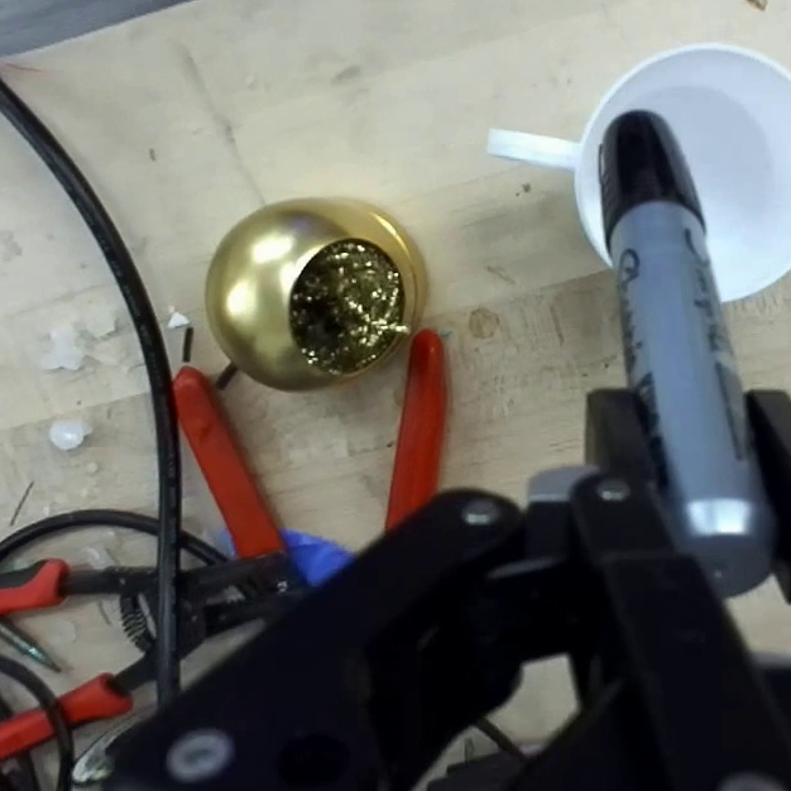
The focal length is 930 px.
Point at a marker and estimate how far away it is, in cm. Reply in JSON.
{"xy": [674, 332], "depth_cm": 17.3}
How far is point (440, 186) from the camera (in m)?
0.35
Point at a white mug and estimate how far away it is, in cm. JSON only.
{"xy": [729, 99], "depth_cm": 26.0}
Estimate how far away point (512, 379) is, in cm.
36.2
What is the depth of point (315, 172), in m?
0.35
